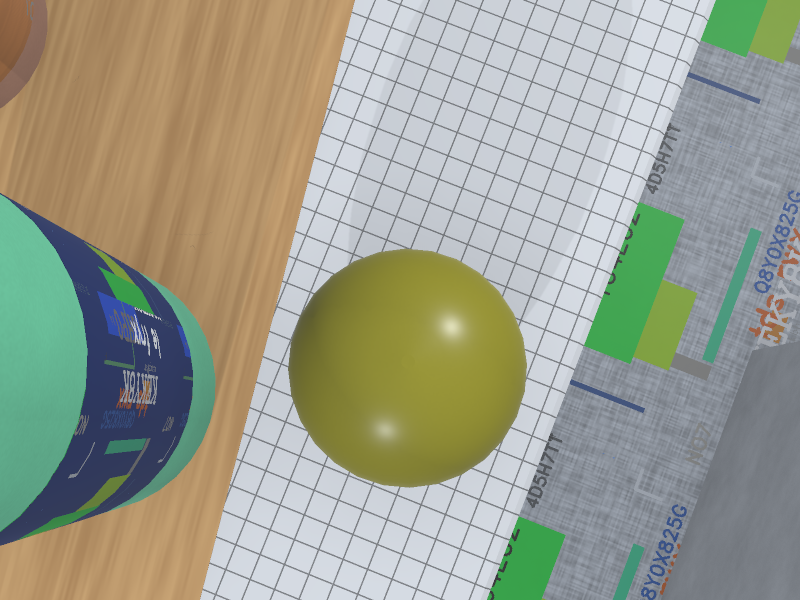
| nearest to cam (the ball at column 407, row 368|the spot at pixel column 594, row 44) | The ball at column 407, row 368. |
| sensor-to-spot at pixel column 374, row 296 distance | 31 cm. |
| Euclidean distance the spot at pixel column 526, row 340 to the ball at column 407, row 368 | 8 cm. |
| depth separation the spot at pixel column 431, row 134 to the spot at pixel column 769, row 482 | 66 cm. |
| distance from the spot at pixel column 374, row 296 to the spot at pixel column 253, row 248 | 7 cm. |
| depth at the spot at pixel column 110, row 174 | 37 cm. |
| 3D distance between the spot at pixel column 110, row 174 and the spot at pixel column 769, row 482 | 81 cm. |
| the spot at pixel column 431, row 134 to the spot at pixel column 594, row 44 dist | 6 cm. |
